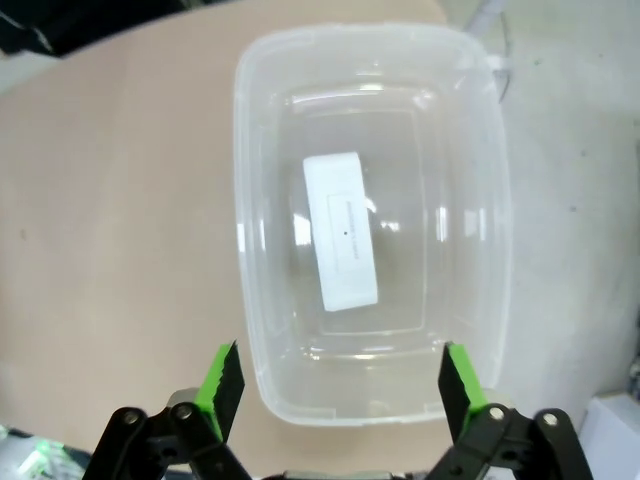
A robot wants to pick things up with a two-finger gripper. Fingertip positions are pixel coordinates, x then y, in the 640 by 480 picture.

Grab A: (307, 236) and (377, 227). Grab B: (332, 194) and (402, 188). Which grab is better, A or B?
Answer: A

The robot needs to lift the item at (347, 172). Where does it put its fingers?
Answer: [[305, 235], [378, 224]]

